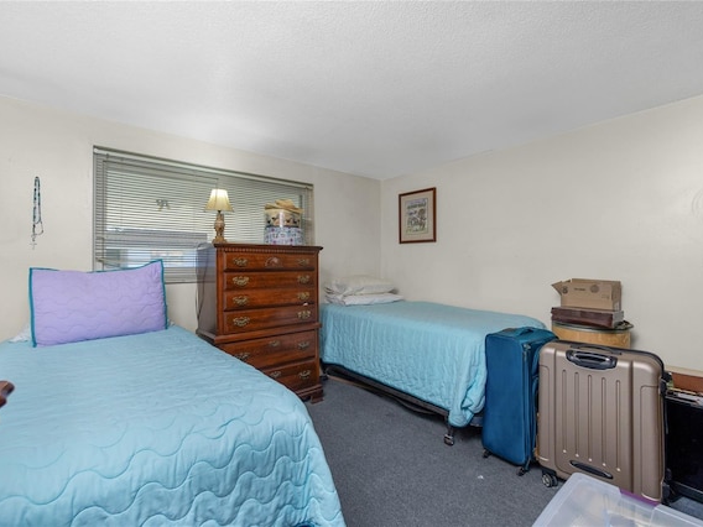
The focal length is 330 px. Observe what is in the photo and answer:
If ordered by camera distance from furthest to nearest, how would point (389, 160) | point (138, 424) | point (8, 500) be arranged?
point (389, 160), point (138, 424), point (8, 500)

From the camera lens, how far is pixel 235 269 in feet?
7.88

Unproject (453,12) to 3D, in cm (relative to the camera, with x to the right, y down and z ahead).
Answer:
(43, -106, 140)

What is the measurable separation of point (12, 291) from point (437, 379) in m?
2.80

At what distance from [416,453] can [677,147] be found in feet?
8.42

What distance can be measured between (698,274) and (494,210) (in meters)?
1.44

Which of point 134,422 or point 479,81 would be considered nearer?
point 134,422

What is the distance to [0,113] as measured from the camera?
6.81 feet

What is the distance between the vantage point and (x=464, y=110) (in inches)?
90.5

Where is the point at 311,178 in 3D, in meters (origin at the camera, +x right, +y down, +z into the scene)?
(-0.43, -0.92, 3.59)

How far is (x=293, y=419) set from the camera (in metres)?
1.05

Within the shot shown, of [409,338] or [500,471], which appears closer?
[500,471]

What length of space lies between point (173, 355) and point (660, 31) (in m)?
2.66

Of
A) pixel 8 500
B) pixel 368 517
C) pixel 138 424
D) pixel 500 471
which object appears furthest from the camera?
pixel 500 471

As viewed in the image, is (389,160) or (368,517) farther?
(389,160)

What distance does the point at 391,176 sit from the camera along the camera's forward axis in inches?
159

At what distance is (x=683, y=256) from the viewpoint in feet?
6.91

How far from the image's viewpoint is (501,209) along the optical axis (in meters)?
3.04

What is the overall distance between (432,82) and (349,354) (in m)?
2.19

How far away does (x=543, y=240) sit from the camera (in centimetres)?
276

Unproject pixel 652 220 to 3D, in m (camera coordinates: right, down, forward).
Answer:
(2.04, -0.29, 2.22)

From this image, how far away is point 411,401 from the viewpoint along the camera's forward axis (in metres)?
2.44

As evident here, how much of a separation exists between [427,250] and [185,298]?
2.45 metres
